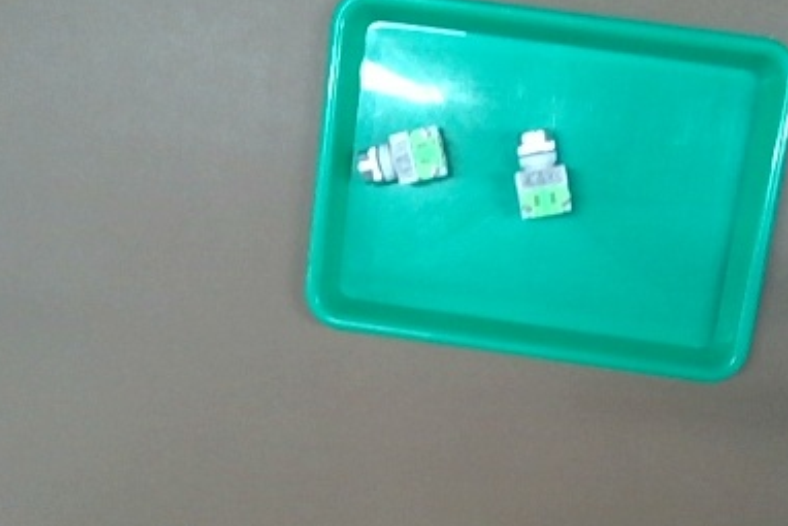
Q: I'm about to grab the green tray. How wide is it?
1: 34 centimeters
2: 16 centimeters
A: 1
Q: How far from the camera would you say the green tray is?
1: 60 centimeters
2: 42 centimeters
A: 1
